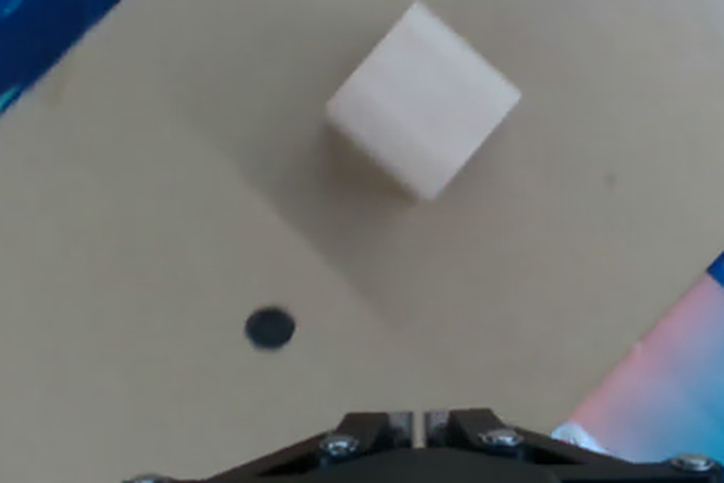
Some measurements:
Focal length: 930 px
> Give your best guess for how wide the small light tan wooden block at <422, 104> is. A rough figure will do.
6 cm.
